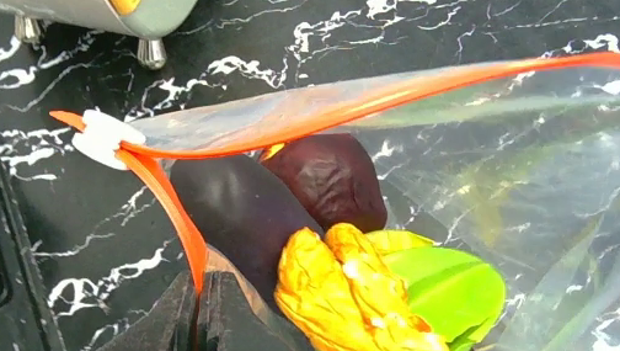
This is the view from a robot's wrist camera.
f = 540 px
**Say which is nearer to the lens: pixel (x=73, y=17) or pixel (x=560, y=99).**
Pixel (x=73, y=17) sits closer.

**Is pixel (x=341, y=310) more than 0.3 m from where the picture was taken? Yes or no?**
No.

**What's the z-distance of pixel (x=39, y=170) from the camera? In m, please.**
Estimated at 0.407 m.

